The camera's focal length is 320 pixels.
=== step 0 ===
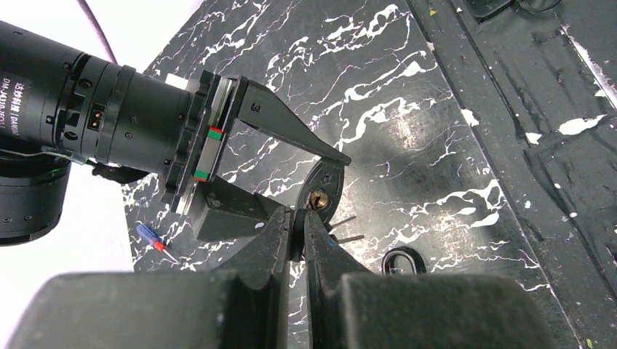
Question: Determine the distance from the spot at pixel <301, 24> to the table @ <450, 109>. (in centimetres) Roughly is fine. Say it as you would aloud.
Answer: twenty-five centimetres

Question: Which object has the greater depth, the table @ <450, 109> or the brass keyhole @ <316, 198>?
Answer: the table

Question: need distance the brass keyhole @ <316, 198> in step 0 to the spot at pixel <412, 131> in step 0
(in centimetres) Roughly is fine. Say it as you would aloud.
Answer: twenty centimetres

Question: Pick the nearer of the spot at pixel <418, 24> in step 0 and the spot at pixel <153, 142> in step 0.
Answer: the spot at pixel <153, 142> in step 0

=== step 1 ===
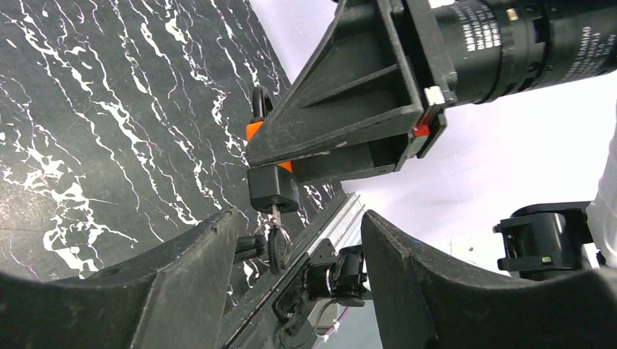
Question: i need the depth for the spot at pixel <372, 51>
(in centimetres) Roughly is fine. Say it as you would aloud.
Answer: fifteen centimetres

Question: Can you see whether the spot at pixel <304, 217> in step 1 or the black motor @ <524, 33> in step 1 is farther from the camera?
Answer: the spot at pixel <304, 217> in step 1

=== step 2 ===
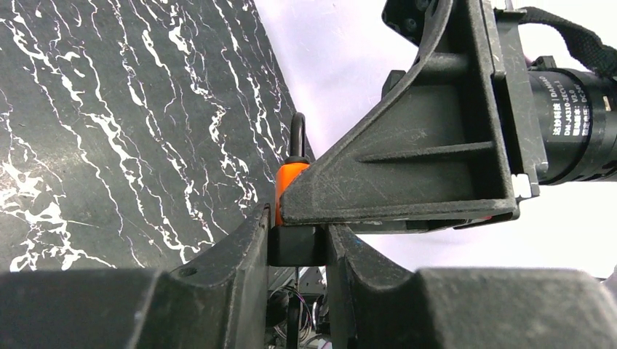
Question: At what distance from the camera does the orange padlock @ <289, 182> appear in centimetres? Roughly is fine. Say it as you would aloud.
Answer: thirteen centimetres

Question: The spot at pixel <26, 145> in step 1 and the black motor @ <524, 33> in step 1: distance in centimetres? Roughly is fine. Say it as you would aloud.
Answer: forty-three centimetres

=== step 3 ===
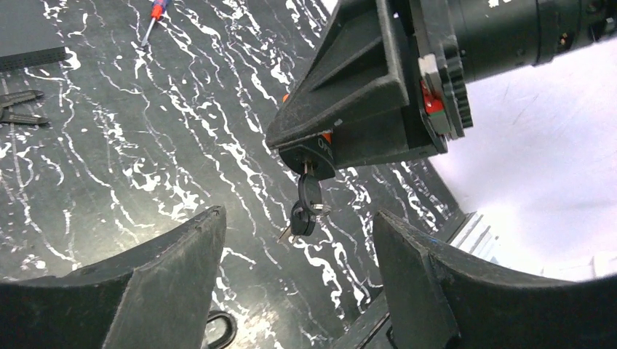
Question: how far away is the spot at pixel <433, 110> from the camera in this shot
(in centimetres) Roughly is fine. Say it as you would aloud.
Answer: fifteen centimetres

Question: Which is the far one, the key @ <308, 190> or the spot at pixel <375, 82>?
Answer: the key @ <308, 190>

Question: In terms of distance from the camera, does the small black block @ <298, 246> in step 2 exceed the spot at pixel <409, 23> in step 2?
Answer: no

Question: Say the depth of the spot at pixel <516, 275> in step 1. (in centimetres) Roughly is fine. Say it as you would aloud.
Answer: thirty-three centimetres

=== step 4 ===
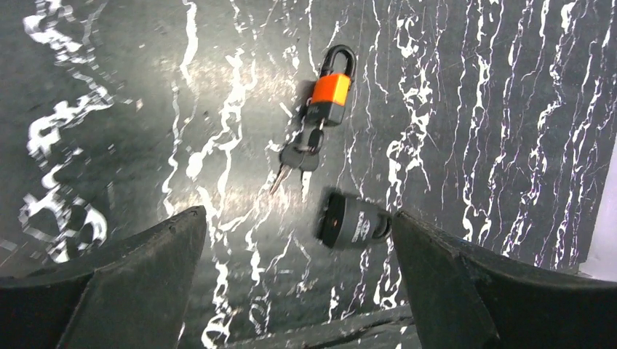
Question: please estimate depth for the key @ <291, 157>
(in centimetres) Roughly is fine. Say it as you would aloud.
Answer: thirty centimetres

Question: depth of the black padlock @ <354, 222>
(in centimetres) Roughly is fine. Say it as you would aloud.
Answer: thirty-two centimetres

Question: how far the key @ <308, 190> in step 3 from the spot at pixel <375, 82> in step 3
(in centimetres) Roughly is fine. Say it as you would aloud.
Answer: eight centimetres

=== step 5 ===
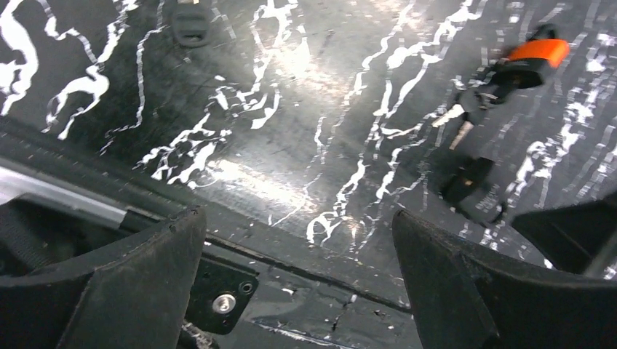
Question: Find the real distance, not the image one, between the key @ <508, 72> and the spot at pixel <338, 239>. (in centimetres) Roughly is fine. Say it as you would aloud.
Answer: twenty-three centimetres

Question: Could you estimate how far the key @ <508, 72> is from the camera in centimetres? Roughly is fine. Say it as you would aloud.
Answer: twenty-nine centimetres

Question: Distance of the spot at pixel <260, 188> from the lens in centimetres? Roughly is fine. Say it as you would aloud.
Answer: twenty-seven centimetres

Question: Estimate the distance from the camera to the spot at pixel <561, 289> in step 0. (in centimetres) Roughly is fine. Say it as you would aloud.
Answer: twenty-seven centimetres

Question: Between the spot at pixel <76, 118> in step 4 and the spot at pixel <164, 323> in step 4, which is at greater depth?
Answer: the spot at pixel <76, 118> in step 4

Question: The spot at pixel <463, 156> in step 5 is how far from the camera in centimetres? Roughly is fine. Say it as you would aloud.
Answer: thirty-three centimetres

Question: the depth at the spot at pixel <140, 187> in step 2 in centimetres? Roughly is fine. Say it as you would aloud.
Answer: thirty-nine centimetres

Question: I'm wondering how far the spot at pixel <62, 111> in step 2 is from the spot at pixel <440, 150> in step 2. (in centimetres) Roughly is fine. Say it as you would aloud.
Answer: thirty-nine centimetres

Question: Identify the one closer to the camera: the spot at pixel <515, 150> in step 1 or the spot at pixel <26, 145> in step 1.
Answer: the spot at pixel <26, 145> in step 1

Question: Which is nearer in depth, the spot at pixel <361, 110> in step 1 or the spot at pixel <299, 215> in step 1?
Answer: the spot at pixel <361, 110> in step 1

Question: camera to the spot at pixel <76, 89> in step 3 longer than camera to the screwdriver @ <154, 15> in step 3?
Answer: no

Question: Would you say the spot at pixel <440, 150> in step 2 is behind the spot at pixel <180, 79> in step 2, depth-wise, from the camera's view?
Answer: no

